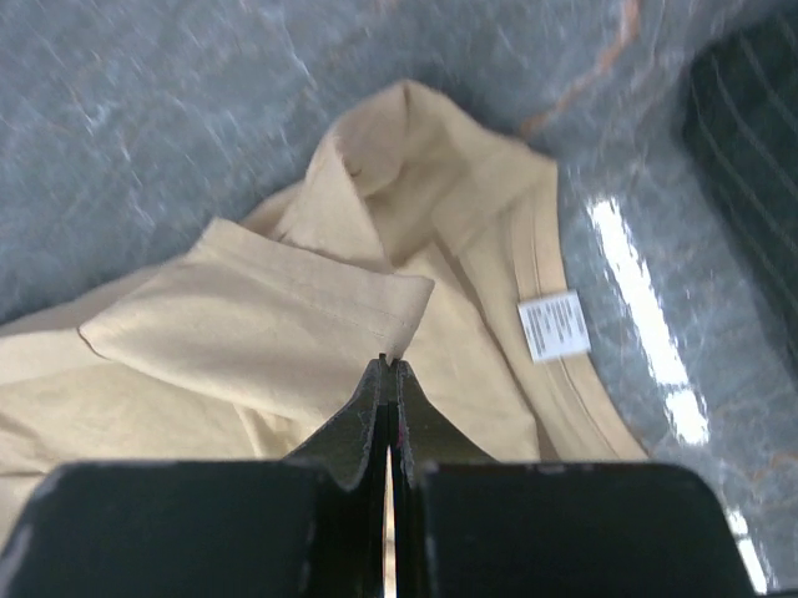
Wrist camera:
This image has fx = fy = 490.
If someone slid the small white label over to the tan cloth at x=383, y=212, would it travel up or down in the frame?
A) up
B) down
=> A
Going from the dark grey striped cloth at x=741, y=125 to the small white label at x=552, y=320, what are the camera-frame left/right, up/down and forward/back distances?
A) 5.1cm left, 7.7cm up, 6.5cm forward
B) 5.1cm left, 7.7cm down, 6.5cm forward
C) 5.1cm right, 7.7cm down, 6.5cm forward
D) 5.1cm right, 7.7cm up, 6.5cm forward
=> B
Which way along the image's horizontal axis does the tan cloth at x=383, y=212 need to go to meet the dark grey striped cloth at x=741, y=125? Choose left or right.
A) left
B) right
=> B
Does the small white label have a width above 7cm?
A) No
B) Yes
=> A
